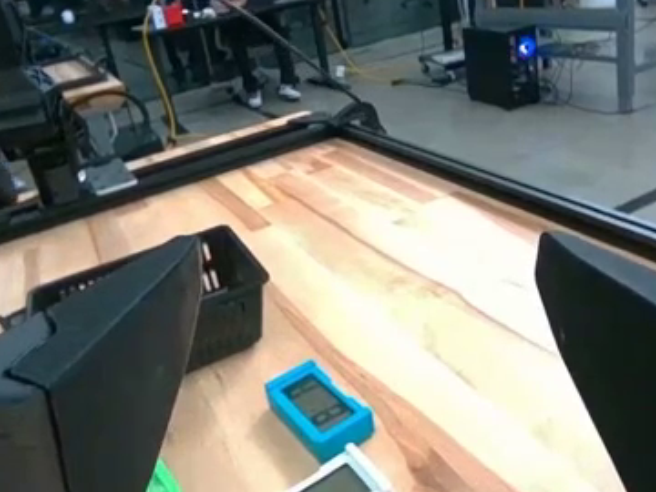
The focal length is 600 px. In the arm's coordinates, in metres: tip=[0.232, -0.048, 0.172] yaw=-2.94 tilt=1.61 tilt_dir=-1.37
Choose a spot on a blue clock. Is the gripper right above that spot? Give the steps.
Blue clock: at (321, 414)
Going straight down, the gripper lands: below the image
Gap right in the image ≈ -0.051 m
Gap up in the image ≈ 0.170 m
Image right, in the arm's axes = (cos(yaw), sin(yaw)) = (cos(-2.94), sin(-2.94)) = (-0.980, -0.200)
Image up, in the arm's axes = (-sin(yaw), cos(yaw)) = (0.200, -0.980)
Move = gap right × image right + gap up × image up = -0.051 × (-0.980, -0.200) + 0.170 × (0.200, -0.980) = (0.084, -0.156) m
Target = tip + move = (0.232, -0.048) + (0.084, -0.156) = (0.316, -0.204) m
Length of the move = √(0.084² + (-0.156)²) = 0.177 m
Lined up (within 0.02 m)? 0.177 ≥ 0.02, so no
